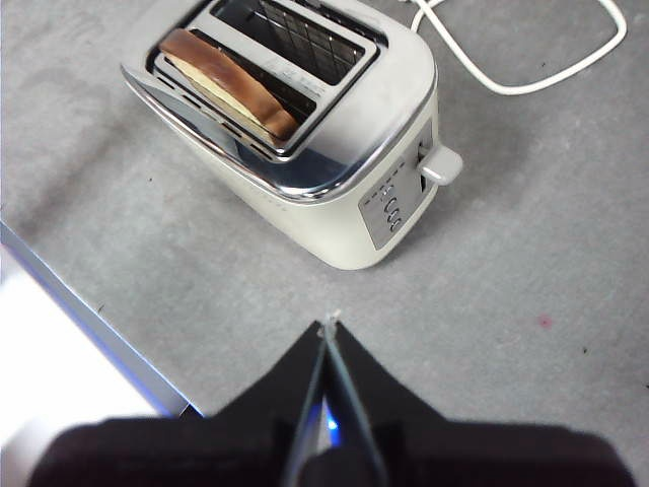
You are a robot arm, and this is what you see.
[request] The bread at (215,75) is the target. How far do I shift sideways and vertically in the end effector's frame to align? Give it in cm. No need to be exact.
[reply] 7 cm left, then 7 cm up.
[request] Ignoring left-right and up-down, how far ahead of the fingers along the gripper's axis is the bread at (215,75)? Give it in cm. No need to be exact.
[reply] Roughly 19 cm.
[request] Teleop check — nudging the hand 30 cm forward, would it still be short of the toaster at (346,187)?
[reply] No.
